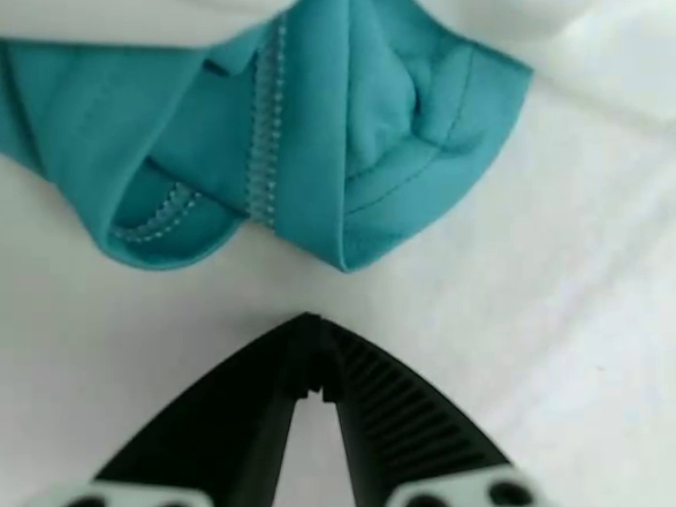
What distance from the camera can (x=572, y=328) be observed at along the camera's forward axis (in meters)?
0.11

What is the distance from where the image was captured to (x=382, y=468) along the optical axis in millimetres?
83

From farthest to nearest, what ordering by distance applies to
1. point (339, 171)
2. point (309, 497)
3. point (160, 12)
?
point (309, 497), point (339, 171), point (160, 12)

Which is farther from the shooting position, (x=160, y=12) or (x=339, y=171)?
(x=339, y=171)

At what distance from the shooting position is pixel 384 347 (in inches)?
4.60

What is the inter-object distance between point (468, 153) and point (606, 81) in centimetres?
2.9

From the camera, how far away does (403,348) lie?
116mm

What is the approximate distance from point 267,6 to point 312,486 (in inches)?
4.17

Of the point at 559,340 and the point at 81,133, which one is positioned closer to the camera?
the point at 81,133

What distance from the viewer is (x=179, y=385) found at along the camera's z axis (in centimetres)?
12.3

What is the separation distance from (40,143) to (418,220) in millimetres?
69

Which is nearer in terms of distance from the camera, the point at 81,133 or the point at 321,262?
the point at 81,133

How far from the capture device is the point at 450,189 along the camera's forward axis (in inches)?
4.04

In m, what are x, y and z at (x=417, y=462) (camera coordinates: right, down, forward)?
(0.013, 0.034, 0.083)

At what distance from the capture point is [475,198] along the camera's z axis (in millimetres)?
107

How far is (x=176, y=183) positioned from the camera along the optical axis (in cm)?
10.8

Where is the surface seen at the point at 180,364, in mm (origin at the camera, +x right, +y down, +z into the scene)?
(-37, 26, 121)

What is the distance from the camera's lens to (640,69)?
0.318 ft

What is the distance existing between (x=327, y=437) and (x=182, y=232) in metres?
0.06

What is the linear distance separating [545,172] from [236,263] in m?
0.07

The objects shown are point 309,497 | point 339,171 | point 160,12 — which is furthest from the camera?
point 309,497

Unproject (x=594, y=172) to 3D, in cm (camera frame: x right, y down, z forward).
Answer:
(5.1, -1.6, 10.4)

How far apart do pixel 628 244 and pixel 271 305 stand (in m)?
0.08
